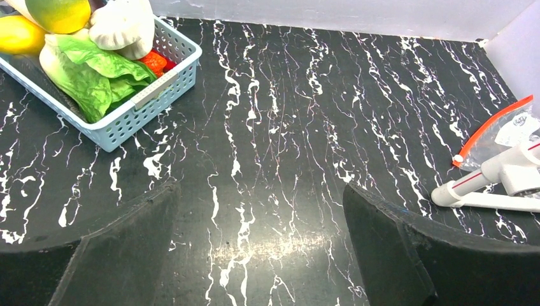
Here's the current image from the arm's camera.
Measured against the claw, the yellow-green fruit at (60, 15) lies left.
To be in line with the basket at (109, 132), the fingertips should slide 209 mm to the left.
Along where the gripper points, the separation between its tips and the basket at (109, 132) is 180 mm.
